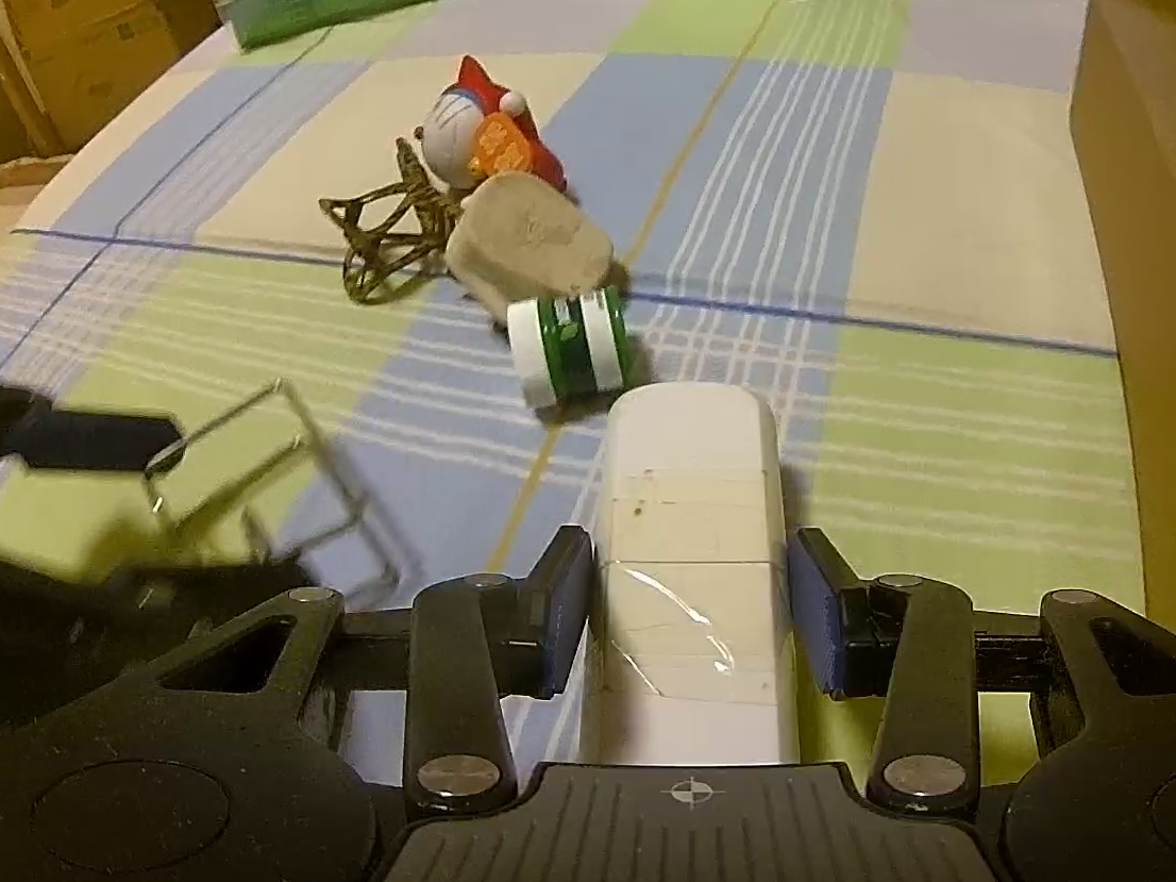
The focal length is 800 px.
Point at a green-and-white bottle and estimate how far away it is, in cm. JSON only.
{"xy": [571, 349], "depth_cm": 21.8}
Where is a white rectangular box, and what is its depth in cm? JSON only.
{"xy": [693, 535], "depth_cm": 14.1}
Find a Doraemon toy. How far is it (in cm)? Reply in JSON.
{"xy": [481, 131], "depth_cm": 27.8}
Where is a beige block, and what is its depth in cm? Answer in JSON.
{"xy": [528, 248], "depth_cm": 23.9}
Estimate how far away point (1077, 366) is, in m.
0.23
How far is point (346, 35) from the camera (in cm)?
45.5
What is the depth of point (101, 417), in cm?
17.4
